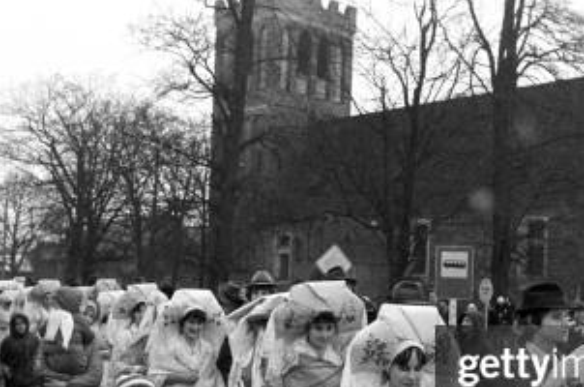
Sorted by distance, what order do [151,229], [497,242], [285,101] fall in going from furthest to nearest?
[151,229] → [285,101] → [497,242]

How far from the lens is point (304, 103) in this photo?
34.2 metres

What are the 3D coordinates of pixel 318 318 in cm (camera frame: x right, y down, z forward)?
(18, 85, 702)

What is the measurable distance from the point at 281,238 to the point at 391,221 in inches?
1348

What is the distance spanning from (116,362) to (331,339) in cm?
546

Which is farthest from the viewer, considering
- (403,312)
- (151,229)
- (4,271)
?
(4,271)

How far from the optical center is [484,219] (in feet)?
107

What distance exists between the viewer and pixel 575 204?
34.4m

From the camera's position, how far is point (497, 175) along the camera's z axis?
26383 mm

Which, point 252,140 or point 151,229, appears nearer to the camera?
point 252,140

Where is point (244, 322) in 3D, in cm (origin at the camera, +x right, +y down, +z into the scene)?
(-39, 106, 856)

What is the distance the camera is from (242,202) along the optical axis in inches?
1289

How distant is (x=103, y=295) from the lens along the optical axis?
16520mm

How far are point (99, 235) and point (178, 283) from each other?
6.35 meters

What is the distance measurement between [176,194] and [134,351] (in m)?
32.1

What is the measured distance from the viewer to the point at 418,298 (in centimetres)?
824

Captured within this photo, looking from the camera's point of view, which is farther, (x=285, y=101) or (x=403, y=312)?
(x=285, y=101)

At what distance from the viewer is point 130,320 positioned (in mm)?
12941

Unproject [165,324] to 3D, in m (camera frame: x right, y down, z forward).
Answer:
(-1.13, 1.16, 9.26)

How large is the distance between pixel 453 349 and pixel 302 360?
107 centimetres

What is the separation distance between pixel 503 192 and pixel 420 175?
7.60 m

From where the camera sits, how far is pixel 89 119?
191 ft

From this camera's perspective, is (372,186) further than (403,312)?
Yes
